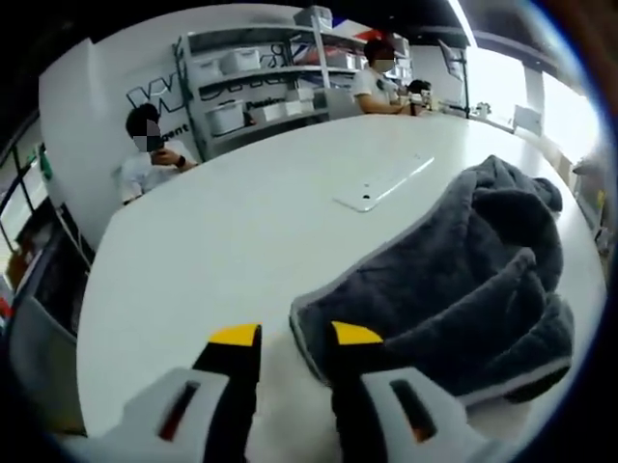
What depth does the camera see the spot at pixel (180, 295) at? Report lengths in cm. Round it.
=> ~19 cm
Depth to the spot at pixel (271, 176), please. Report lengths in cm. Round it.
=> ~40 cm
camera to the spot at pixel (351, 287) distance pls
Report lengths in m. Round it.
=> ~0.16 m
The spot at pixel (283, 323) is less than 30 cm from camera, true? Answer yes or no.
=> Yes
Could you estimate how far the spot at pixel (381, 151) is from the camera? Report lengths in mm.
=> ~433 mm
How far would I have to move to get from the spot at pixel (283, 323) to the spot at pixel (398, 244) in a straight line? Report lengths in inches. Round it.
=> ~5 in
